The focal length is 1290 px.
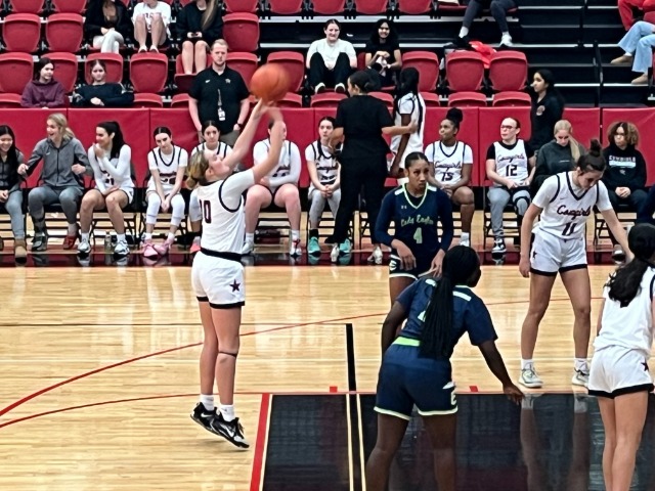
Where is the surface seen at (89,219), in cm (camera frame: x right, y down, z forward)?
(-276, -30, 1501)

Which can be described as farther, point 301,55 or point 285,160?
point 301,55

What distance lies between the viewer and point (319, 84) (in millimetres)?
17641

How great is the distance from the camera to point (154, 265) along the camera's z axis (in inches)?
578

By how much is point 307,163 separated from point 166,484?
8.47 metres

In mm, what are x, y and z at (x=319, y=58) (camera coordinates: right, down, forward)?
(-105, -2556, 17688)

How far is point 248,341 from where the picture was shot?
11070 mm

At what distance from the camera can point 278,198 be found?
14969 mm

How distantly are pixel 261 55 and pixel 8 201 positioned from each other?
5.36m

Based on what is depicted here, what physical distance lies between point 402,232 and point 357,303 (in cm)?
358

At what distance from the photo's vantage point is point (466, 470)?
7.54 meters

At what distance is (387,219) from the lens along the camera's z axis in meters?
9.01

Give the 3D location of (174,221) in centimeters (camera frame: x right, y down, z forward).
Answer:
(-179, -28, 1509)

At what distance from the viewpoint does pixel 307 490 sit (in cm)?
715

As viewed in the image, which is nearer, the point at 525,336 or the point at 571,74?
the point at 525,336

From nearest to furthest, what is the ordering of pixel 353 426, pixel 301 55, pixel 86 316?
pixel 353 426 < pixel 86 316 < pixel 301 55

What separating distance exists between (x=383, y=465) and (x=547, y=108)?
31.3 ft

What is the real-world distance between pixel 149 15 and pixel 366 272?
6.23 m

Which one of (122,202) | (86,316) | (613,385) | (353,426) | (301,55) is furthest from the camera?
(301,55)

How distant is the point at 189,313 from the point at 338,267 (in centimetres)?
282

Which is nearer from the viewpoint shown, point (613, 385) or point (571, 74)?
point (613, 385)

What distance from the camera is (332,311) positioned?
12234mm

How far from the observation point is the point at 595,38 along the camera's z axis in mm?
20000
